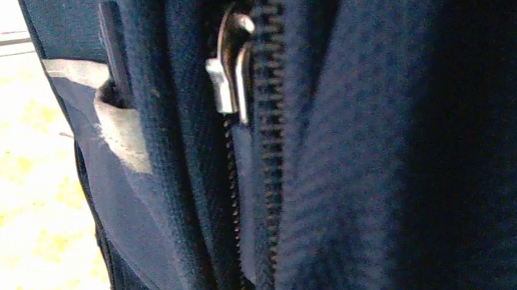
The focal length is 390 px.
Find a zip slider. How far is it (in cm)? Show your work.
Position in the image: (228, 70)
Opposite edges: (226, 114), (232, 4)
Span in the image = √((232 − 226)² + (114 − 4)²) = 110 px
Physical span ≈ 1.6 cm
Depth = focal length × physical span ÷ span in the image = 390 × 1.6 ÷ 110 = 5.7 cm
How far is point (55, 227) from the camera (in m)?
0.651
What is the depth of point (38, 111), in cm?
66.1
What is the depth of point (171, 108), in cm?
6.6
